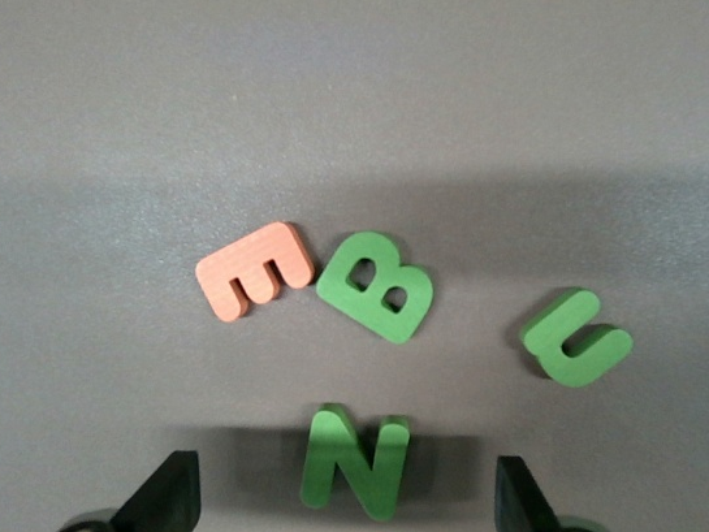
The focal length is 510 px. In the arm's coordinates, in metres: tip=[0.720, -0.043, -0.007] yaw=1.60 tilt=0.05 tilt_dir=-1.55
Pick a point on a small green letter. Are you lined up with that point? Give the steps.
Small green letter: at (333, 446)
Where the gripper would land: (348, 479)
Error right in the picture ≈ -0.003 m
Error up in the picture ≈ 0.015 m
Picture right, in the arm's axes = (cos(yaw), sin(yaw)) = (cos(1.60), sin(1.60)) = (-0.029, 1.000)
Picture up, in the arm's axes = (-sin(yaw), cos(yaw)) = (-1.000, -0.029)
Move = error right × picture right + error up × picture up = -0.003 × (-0.029, 1.000) + 0.015 × (-1.000, -0.029) = (-0.015, -0.003) m
Goal = tip + move = (0.720, -0.043) + (-0.015, -0.003) = (0.705, -0.046) m
Distance to move = √((-0.015)² + (-0.003)²) = 0.015 m
Lined up (within 0.02 m)? 0.015 < 0.02, so yes
